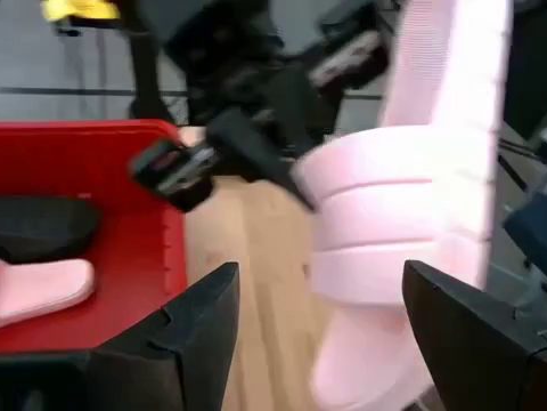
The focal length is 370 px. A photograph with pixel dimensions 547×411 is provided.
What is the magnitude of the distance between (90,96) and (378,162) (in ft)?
8.971

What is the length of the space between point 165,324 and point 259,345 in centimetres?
56.2

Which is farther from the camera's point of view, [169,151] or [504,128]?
[504,128]

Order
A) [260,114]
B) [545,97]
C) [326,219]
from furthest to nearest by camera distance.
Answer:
[545,97], [260,114], [326,219]

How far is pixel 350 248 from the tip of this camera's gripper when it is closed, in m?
0.052

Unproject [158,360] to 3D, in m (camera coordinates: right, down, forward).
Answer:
(-0.017, 0.022, 0.054)

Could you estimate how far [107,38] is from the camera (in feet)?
9.923

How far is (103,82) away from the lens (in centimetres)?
261.1

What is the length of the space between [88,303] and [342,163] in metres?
0.562

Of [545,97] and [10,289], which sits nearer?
[10,289]

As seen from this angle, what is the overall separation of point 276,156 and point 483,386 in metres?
0.168

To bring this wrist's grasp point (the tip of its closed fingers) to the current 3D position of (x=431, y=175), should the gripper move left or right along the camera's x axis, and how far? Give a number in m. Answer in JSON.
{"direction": "right", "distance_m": 0.049}

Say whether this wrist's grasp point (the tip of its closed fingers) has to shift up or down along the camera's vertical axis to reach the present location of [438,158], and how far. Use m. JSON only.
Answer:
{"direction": "up", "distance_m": 0.040}

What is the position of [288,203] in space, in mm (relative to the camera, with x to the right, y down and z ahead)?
(34, -4, 805)

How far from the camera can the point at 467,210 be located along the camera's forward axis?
140mm

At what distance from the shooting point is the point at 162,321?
0.069 m

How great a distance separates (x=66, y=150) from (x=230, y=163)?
0.466m

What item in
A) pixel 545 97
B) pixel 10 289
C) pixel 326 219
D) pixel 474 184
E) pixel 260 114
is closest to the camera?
pixel 474 184

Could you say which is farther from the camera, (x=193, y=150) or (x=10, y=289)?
(x=10, y=289)

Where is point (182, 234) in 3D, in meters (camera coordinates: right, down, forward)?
(-0.112, 0.036, 0.464)

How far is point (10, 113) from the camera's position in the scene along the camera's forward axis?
2.267 m

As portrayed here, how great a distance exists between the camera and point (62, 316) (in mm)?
571

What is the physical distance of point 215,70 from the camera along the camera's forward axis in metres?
0.232

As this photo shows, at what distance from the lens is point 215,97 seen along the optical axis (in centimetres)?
23.8

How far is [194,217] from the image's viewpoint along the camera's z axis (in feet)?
2.457

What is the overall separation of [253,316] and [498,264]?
65.32 inches

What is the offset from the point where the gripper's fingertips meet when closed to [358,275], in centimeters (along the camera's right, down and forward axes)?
(2.1, 0.9, 4.5)
